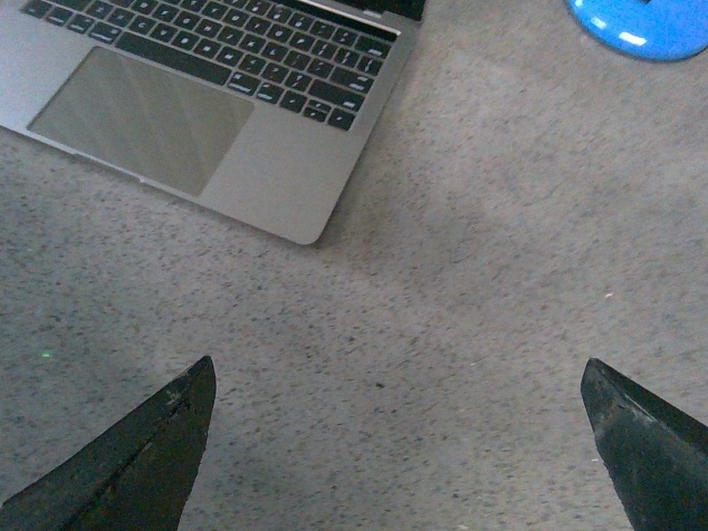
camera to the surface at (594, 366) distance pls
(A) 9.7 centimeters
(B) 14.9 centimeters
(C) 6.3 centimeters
(A) 9.7 centimeters
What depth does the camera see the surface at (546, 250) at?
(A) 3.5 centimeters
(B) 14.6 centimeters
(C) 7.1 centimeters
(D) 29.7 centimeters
(D) 29.7 centimeters
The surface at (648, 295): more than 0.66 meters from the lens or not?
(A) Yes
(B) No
(B) No
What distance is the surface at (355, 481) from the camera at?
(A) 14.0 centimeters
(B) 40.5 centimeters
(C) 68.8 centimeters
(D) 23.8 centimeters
(D) 23.8 centimeters
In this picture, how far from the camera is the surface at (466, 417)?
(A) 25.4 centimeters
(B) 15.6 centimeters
(A) 25.4 centimeters
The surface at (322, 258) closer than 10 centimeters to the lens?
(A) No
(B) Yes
(A) No
